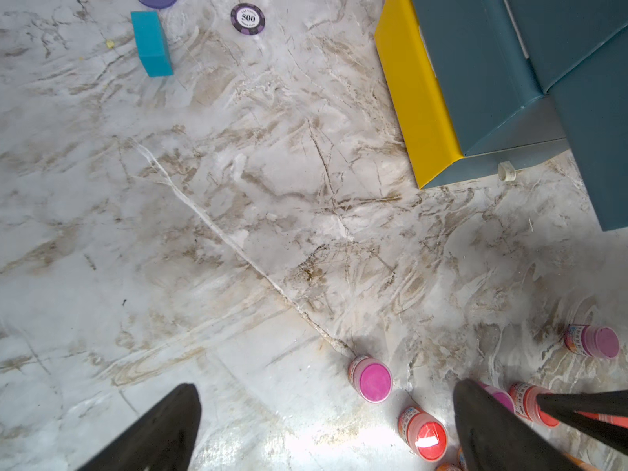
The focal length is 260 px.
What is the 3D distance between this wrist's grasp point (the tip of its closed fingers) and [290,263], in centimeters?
18.3

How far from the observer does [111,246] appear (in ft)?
0.83

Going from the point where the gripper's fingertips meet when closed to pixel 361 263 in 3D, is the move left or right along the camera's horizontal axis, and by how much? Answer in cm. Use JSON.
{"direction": "right", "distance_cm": 4.7}

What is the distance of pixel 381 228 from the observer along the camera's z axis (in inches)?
11.59

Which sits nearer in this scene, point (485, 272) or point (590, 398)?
point (590, 398)

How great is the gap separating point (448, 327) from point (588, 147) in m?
0.19

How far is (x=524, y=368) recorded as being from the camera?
28.2 cm

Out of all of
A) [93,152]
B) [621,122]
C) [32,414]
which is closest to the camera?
[621,122]

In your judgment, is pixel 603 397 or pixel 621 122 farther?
pixel 603 397

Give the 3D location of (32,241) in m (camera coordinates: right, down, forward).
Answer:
(-0.249, 0.005, 0.246)

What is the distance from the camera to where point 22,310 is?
0.23 metres

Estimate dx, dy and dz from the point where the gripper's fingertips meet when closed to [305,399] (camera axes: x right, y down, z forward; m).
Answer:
(-0.012, 0.093, 0.153)

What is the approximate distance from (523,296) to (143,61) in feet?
1.58

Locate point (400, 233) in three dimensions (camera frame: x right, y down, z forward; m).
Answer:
(0.099, -0.001, 0.296)

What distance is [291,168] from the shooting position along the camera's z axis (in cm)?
29.5

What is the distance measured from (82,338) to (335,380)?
0.747 ft

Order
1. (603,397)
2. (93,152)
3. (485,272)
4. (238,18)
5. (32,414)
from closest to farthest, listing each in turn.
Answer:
1. (603,397)
2. (32,414)
3. (93,152)
4. (485,272)
5. (238,18)

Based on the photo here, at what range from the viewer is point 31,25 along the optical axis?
0.29m

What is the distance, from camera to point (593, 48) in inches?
5.52

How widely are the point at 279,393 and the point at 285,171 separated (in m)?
0.21

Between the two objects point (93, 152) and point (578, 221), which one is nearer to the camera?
point (93, 152)

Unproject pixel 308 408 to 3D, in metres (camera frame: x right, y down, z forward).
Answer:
(-0.005, 0.154, 0.245)

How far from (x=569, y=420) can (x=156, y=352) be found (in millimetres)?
349

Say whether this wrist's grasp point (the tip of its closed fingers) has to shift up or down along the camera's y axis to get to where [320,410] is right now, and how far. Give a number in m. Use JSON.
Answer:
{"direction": "down", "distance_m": 0.103}

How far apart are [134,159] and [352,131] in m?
0.23

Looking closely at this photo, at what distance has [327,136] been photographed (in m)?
0.31

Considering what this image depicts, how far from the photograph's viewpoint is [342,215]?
292 mm
